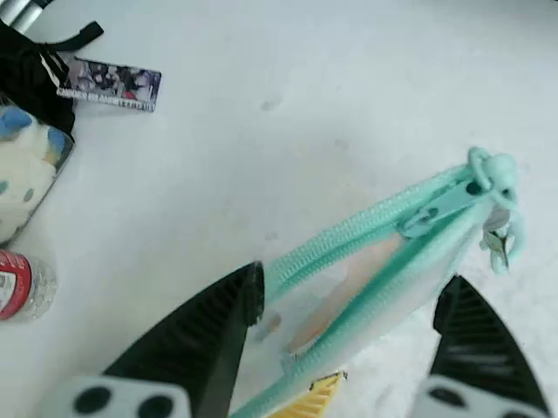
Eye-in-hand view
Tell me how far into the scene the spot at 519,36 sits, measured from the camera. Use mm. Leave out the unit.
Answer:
362
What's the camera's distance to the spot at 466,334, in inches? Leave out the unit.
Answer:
3.6
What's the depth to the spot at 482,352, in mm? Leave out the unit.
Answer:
86
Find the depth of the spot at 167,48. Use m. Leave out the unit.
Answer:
0.449
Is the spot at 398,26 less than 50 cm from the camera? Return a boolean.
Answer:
True
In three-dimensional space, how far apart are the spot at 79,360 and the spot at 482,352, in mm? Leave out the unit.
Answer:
371
